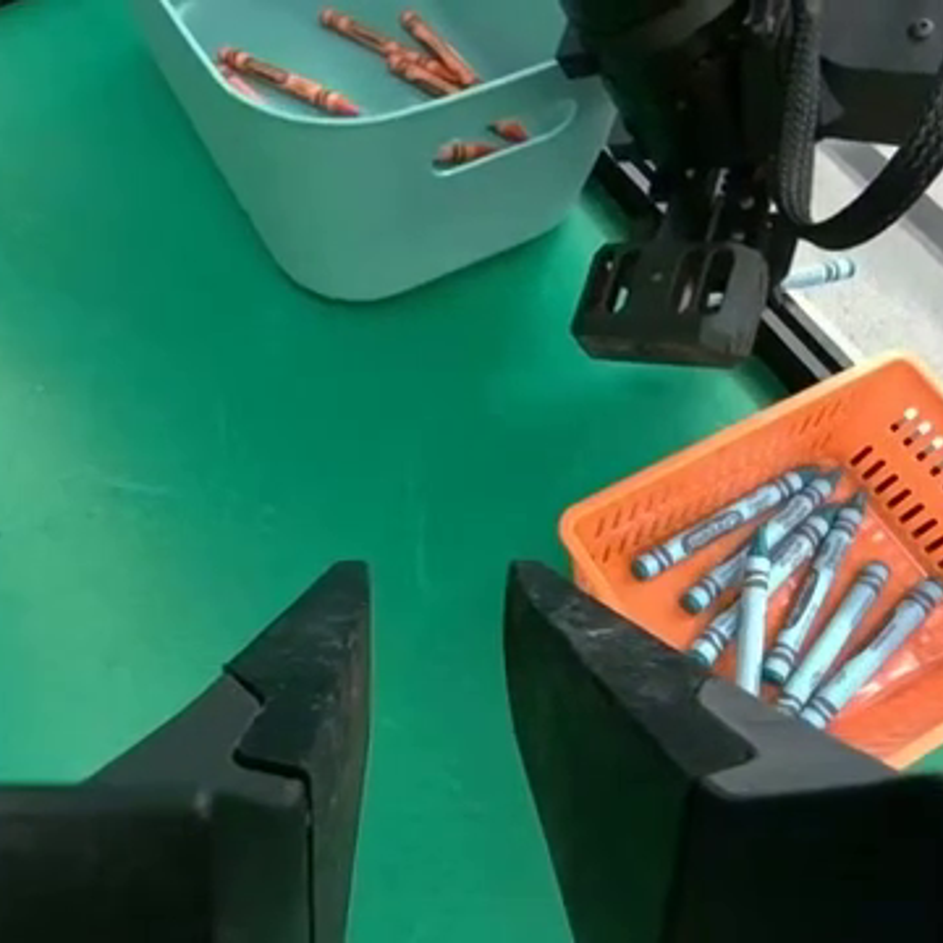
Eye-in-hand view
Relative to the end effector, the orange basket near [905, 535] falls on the right.
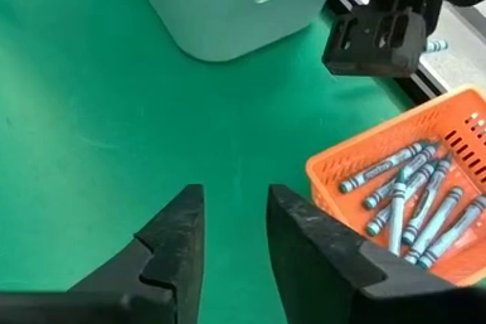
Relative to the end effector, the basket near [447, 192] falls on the right.
